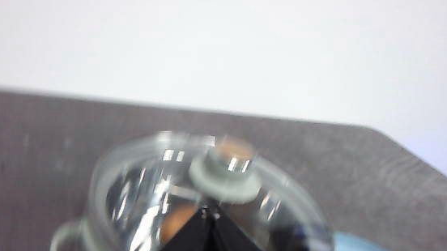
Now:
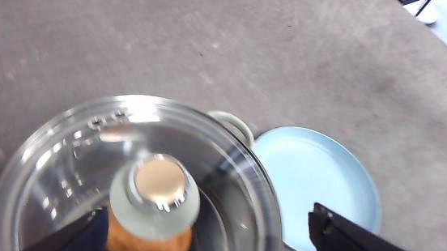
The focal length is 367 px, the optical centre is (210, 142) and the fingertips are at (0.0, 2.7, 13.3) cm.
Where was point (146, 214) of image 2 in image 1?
[219, 175]
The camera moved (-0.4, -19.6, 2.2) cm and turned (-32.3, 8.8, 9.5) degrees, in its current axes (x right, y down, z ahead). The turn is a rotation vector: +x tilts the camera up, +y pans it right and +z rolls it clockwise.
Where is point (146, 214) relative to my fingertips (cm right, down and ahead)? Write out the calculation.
In image 1: (219, 175)
Lens distortion: small
Corrected for the turn = (219, 175) rotated by (32.3, -8.8, -9.5) degrees = (146, -43)
Shift in y = -43 - 214 = -257 px
Pixels from centre = -43 - 142 = -185 px
Depth = (focal length · move down - pixels from centre · move ahead) / shift = (367 · (-19.6) - (-185) · 2.2) / (-257) = (-7193.2 - (-407)) / (-257) = -6786.2 / (-257) = 26.4 cm
Right of the camera = (x - centre x) · depth / focal length = (146 - 210) · 26.4 / 367 = -4.6 cm
Down from the camera = (y - centre y) · depth / focal length = (214 - 142) · 26.4 / 367 = 5.2 cm
From the fingertips = (right, down, depth) - fingertips = (-4.6, 5.2, 26.4) - (0.0, 2.7, 13.3) = (-4.6, 2.5, 13.1) cm
Between the fingers? no
